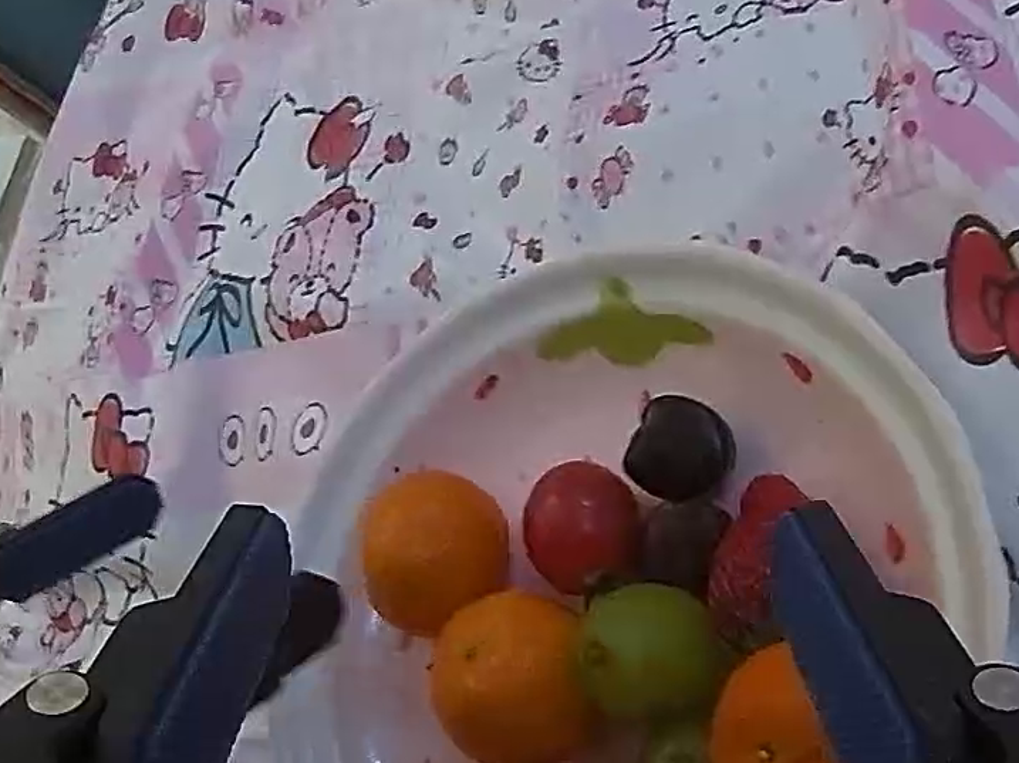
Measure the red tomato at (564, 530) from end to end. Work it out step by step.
Physical span ≈ 3.0 cm
Edges: (526, 550), (633, 497)
Span in pixels = √((633 - 526)² + (550 - 497)²) = 119 px
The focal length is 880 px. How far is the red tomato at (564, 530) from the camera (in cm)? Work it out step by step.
Depth = focal length × physical span / span in pixels = 880 × 3.0 / 119 = 22.2 cm
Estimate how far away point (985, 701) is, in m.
0.070
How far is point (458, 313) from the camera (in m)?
0.257
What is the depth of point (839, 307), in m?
0.191
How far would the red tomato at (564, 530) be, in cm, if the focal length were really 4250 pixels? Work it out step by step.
Depth = focal length × physical span / span in pixels = 4250 × 3.0 / 119 = 107.1 cm
